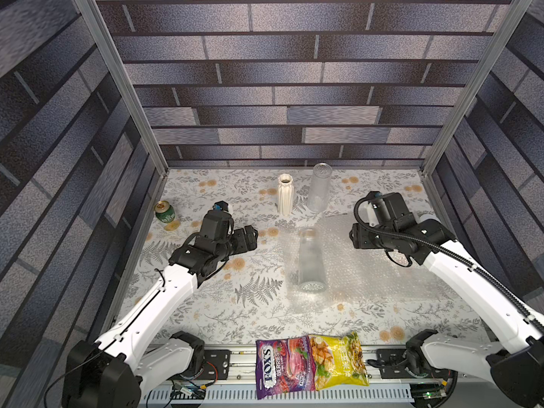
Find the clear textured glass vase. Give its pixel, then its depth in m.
(319, 197), 1.007 m
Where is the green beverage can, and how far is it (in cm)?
(165, 212), 95.5 cm
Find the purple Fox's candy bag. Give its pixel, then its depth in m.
(281, 366), 0.728 m
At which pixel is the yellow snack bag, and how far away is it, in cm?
(340, 361), 72.8 cm
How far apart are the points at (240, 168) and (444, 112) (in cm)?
85.8
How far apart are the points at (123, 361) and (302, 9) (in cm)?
92.8
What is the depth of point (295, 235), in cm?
101.7
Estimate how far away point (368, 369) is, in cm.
74.7
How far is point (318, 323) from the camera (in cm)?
83.2
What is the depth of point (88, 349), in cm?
40.5
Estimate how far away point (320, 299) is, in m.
0.858
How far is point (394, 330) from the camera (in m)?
0.815
